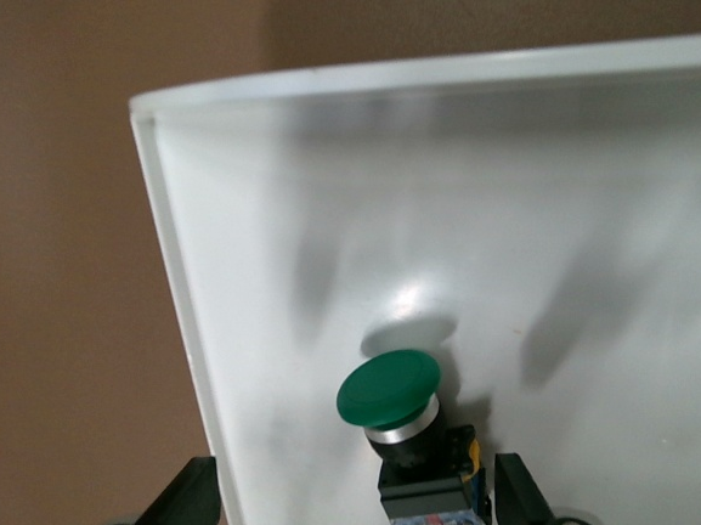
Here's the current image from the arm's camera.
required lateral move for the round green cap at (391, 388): right
